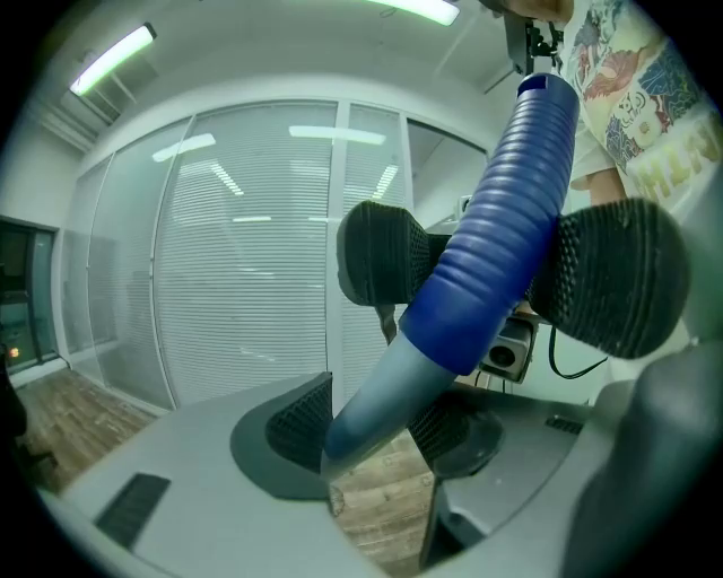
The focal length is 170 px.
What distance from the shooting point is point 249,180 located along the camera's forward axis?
0.849 meters

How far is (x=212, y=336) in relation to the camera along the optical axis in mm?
832

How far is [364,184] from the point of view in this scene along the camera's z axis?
1011 mm

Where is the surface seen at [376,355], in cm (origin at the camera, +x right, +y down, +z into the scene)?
(7.0, 44.3, 107.2)

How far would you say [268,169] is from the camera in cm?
87.2

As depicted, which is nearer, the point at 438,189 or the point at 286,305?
the point at 286,305

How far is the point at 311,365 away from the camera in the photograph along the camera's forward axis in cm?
98.1

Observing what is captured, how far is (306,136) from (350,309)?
4.039ft

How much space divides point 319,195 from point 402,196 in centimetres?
55.5

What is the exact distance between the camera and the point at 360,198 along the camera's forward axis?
101.0 cm

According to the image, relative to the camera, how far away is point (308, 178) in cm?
93.3

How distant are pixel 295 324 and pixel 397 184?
3.713 ft

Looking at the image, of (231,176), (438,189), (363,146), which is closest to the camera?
(231,176)

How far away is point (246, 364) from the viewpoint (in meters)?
0.885

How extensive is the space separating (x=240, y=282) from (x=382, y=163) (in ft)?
3.977

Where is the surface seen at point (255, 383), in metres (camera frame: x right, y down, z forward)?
(-0.708, 0.615, 0.898)

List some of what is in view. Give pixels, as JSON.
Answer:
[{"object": "blue grip", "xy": [497, 226]}, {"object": "grey shaft", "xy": [379, 406]}]
